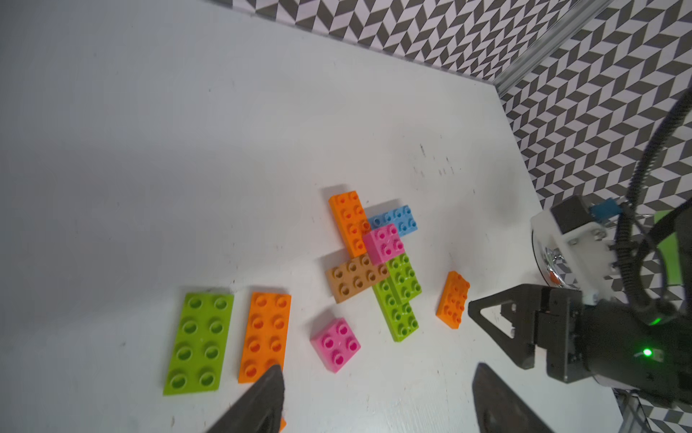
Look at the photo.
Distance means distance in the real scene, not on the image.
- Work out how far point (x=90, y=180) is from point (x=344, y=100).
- 0.257 m
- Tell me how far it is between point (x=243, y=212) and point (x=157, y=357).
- 0.117 m
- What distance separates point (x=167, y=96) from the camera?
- 0.216 m
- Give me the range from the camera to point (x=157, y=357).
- 0.170 m
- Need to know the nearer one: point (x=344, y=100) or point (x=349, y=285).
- point (x=349, y=285)
